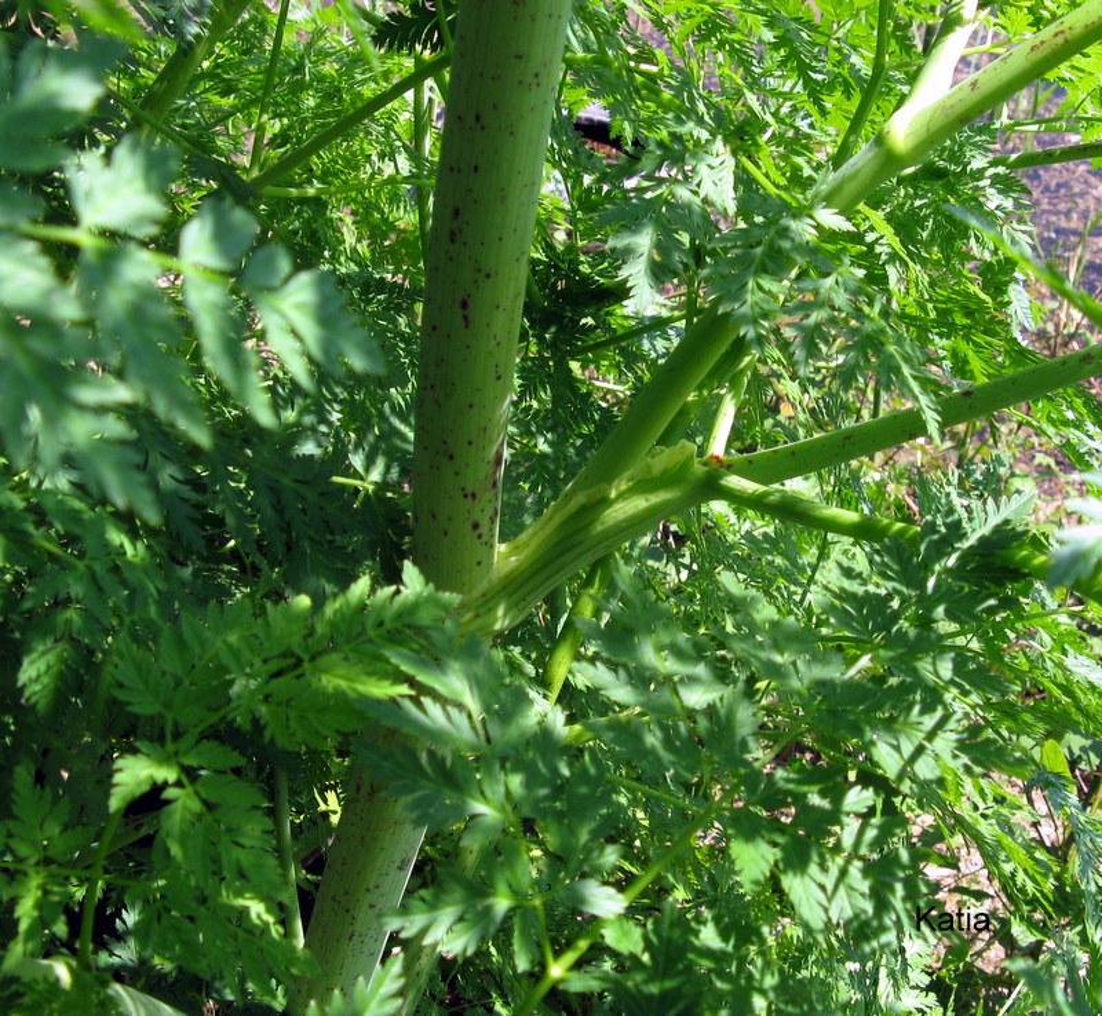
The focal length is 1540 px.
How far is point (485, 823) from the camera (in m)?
0.427
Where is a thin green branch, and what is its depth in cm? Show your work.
Location: (349, 121)
Endpoints: (252, 185), (449, 54)
Span in pixels = √((449 − 252)² + (185 − 54)²) = 237 px
True span ≈ 8.5 cm
Depth = focal length × true span / span in pixels = 1540 × 8.5 / 237 = 55.2 cm
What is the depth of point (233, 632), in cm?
43.5
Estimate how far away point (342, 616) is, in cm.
43.9
